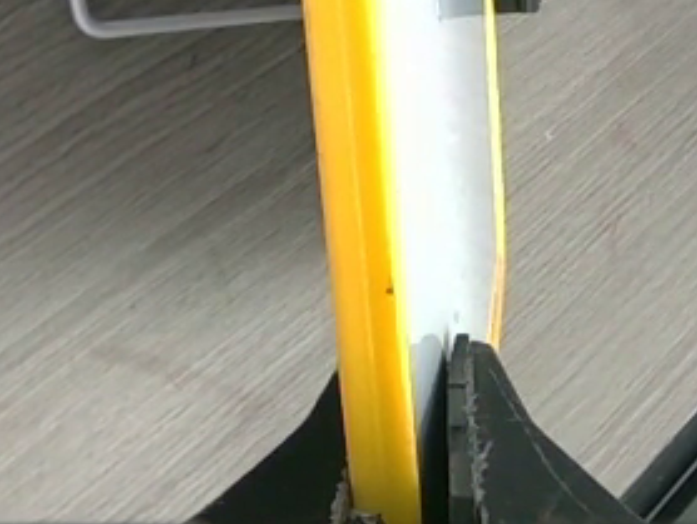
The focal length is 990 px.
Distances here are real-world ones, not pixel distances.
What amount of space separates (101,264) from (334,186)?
22.9 cm

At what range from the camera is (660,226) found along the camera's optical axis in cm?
44.3

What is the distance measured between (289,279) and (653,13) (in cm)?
20.7

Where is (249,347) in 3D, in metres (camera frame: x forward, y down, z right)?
(0.335, 0.028, -0.032)

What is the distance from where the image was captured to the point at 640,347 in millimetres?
448

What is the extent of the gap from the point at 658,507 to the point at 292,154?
277mm

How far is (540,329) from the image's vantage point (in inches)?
16.11

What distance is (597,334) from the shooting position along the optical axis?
1.410 feet

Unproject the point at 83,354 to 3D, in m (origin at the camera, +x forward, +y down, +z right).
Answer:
(0.305, 0.028, -0.079)

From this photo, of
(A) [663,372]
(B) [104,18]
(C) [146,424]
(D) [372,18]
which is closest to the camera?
(D) [372,18]

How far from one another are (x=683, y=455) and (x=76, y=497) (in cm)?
30.6

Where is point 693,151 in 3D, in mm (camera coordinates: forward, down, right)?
(448, -52, 162)

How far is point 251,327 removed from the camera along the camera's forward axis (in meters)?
0.33

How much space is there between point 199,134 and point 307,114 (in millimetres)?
39

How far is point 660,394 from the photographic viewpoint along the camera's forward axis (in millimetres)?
461

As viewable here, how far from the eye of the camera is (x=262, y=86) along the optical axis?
0.32 meters

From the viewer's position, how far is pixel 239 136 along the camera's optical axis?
1.053ft

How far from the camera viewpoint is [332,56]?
0.270ft

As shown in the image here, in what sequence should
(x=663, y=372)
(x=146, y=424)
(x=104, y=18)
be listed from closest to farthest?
1. (x=104, y=18)
2. (x=146, y=424)
3. (x=663, y=372)

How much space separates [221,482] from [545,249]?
16.1 cm

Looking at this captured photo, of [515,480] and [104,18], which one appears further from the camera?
[104,18]

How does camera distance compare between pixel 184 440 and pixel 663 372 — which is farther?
pixel 663 372

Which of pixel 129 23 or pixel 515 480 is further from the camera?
pixel 129 23
